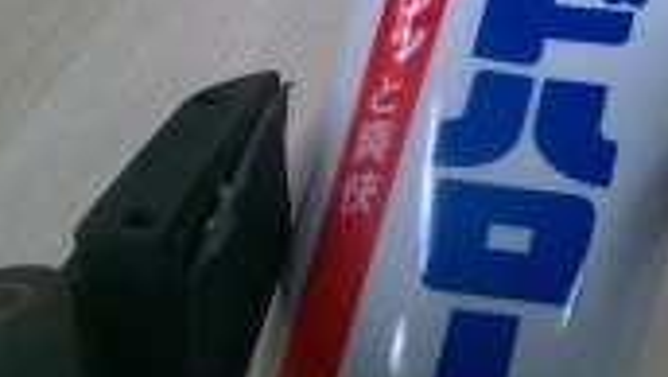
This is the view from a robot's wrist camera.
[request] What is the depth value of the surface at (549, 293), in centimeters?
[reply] 9 centimeters
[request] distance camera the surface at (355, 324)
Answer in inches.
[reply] 4 inches
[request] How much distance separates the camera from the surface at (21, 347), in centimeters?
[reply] 6 centimeters
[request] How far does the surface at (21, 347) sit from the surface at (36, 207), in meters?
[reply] 0.07 meters
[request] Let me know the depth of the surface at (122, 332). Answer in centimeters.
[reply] 7 centimeters
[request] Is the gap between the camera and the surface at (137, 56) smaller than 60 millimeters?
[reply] nope
